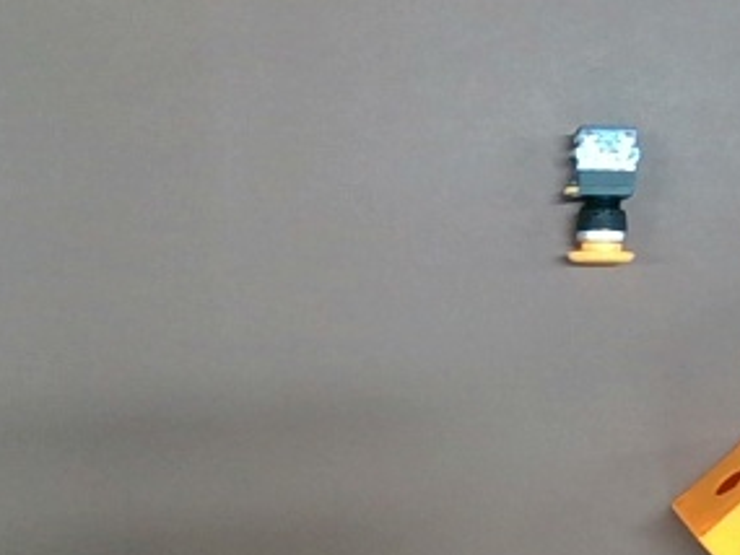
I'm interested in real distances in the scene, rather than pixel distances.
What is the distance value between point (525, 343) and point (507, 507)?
0.340 feet

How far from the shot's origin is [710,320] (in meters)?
0.599

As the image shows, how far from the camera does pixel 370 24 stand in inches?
23.95

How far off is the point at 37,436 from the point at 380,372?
0.219m

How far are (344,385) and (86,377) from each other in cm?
15.9

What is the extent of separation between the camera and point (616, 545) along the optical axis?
61.1 centimetres

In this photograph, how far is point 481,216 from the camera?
609 millimetres

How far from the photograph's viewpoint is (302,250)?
619 millimetres

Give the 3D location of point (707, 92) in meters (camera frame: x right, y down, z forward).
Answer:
(0.200, -0.110, 0.593)

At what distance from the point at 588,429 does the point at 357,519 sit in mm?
155

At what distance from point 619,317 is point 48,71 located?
1.223 feet

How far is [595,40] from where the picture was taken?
0.598 metres

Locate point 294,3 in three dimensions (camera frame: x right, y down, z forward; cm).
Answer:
(-4.3, -16.0, 61.1)

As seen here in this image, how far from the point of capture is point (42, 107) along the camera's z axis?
627mm

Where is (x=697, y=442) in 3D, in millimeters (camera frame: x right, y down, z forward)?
(203, 102, 603)

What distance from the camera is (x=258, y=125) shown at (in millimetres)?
617

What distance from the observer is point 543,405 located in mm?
611

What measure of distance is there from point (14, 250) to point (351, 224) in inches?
8.14
